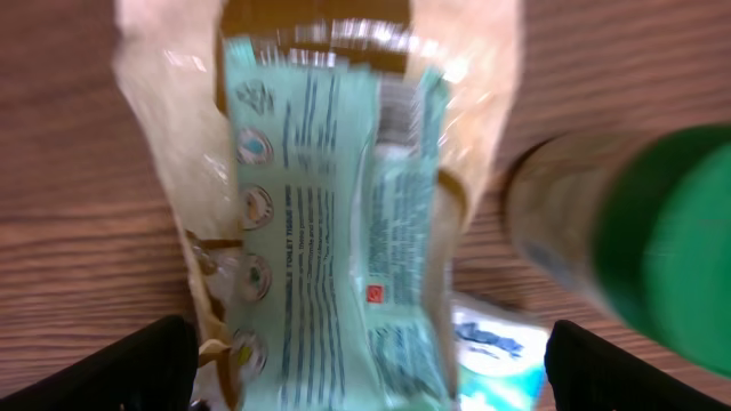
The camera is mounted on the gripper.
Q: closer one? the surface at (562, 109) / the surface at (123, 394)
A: The surface at (123, 394) is nearer the lens.
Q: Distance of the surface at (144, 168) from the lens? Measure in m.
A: It's 0.154 meters away.
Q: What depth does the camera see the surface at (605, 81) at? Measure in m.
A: The surface at (605, 81) sits about 0.163 meters away.
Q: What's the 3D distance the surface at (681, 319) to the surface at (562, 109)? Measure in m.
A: Looks like 0.103 meters.
